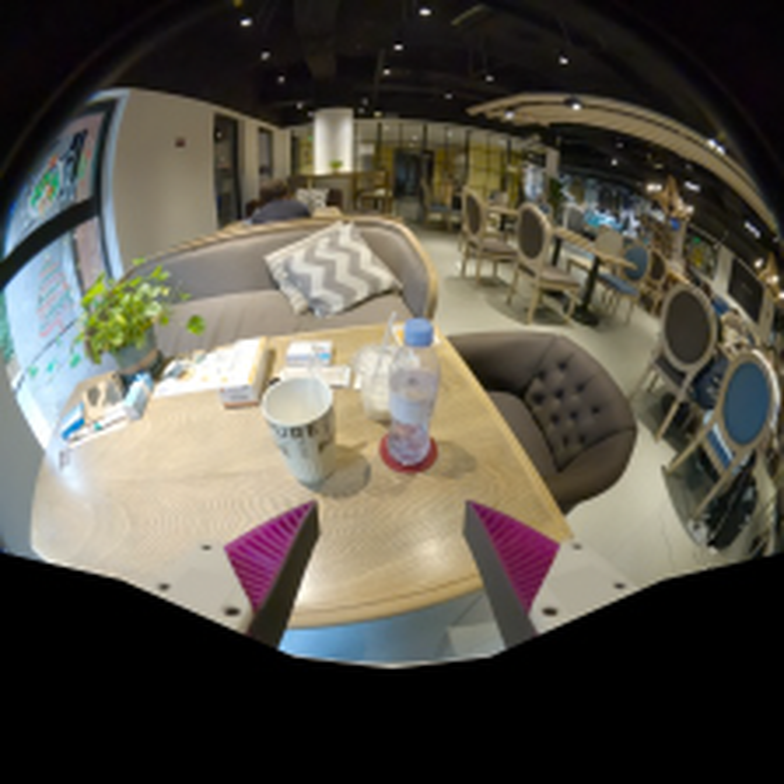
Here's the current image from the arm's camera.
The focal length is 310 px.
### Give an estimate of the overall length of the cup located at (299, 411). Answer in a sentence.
Physically, the cup located at (299, 411) is about 133 mm in length.

